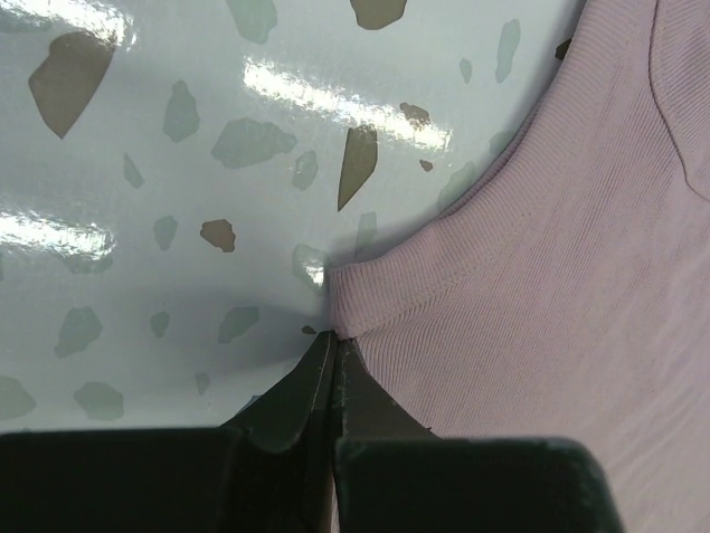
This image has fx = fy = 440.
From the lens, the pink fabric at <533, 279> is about 17.0 cm away.
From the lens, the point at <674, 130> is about 16.8 cm away.
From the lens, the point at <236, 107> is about 11.6 cm away.
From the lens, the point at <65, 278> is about 11.7 cm away.
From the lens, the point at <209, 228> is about 12.5 cm away.
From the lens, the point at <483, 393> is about 18.5 cm away.
